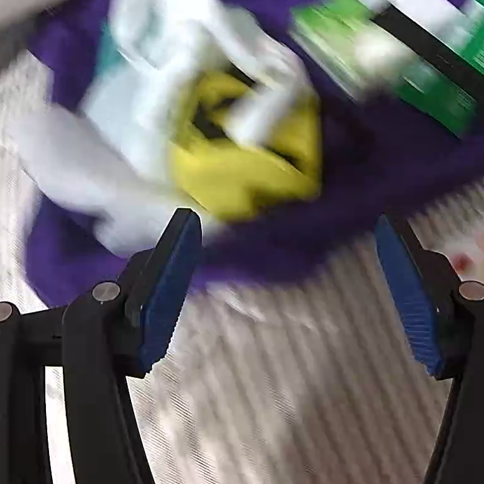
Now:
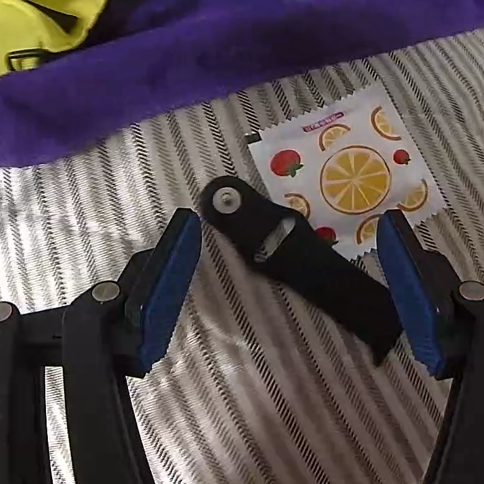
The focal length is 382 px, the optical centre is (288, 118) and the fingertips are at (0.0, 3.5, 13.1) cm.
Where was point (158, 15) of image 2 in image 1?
[349, 151]
